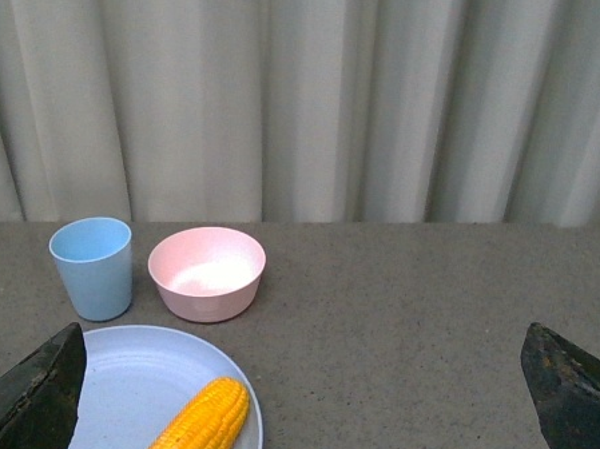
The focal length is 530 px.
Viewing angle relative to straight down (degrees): 60 degrees
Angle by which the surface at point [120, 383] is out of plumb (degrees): 88 degrees
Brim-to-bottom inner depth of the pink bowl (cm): 4.0 cm
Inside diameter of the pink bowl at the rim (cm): 11.7 cm
